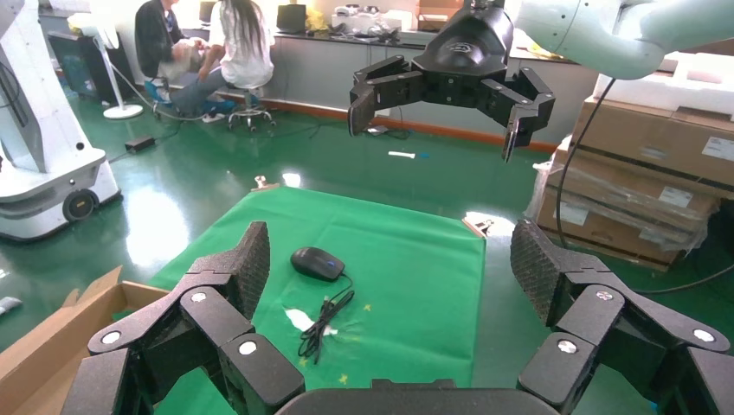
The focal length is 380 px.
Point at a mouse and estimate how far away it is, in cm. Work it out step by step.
Pixel: (317, 263)
Opposite edges: (291, 255), (343, 272)
Apparent size = √((343 − 291)² + (272 − 255)²) = 55 px
Physical size ≈ 10.1 cm
Depth = focal length × physical size ÷ apparent size = 380 × 10.1 ÷ 55 = 69.8 cm
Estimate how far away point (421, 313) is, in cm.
63.8
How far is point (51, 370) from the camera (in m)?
0.526
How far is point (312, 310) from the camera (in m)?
0.632
